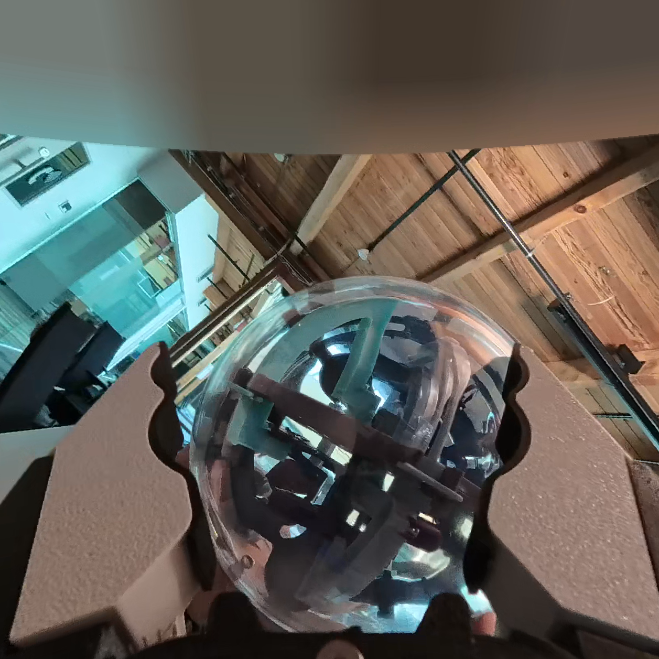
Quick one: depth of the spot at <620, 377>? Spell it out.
One hundred five inches.
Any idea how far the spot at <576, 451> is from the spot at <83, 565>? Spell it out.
Four inches.
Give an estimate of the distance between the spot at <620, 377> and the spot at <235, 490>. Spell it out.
One hundred twenty-five inches.
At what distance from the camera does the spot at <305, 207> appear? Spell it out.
Two hundred two inches.
